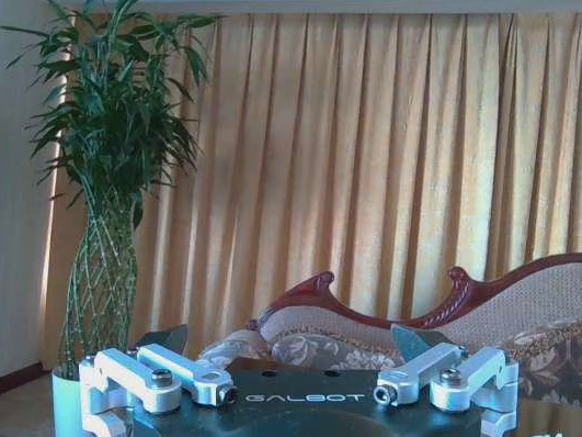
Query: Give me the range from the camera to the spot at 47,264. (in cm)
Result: 268.1 cm
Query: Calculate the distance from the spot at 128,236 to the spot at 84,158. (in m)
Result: 0.404 m
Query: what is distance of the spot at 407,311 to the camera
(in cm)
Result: 243.5 cm
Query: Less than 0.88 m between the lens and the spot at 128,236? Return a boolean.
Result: False
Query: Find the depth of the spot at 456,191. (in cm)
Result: 243.1 cm
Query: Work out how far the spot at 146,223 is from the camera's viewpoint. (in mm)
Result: 2644 mm
